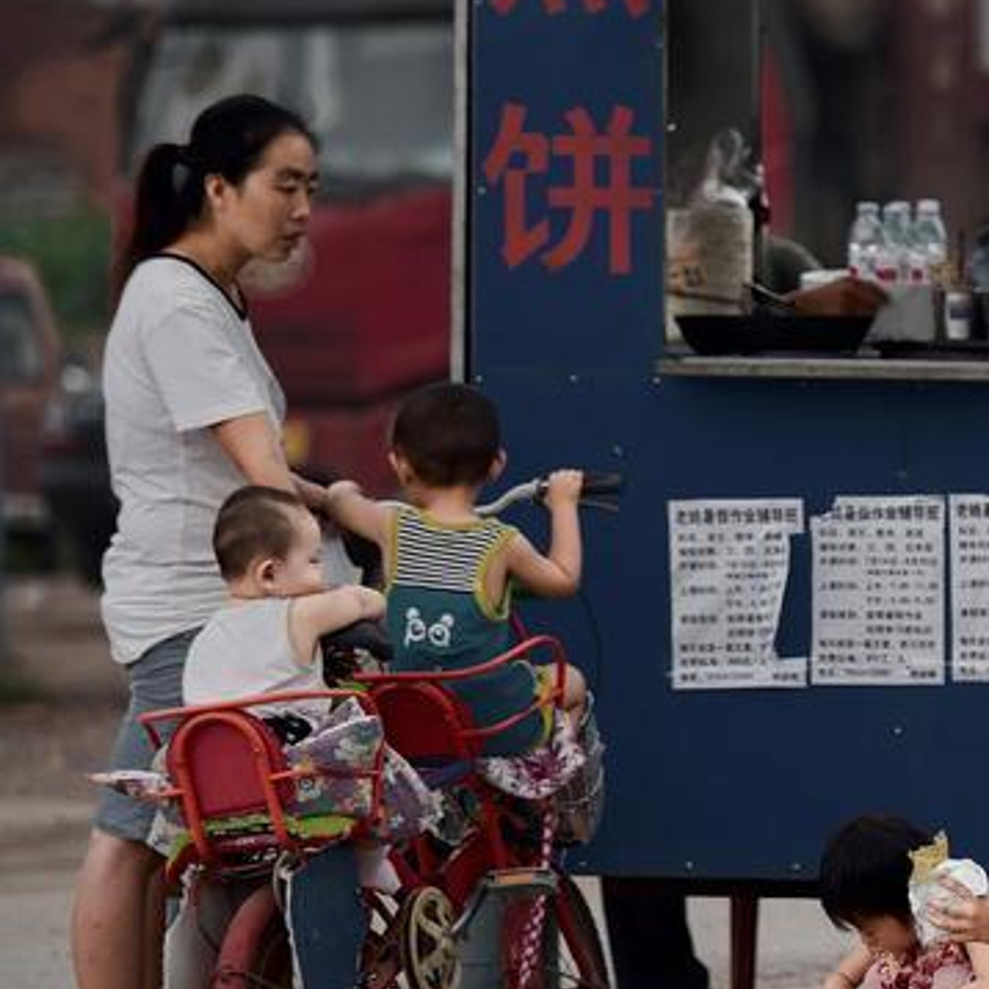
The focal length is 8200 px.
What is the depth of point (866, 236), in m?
17.195
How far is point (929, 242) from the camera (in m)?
17.150
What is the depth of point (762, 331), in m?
15.951
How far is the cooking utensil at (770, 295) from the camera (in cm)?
1677.0
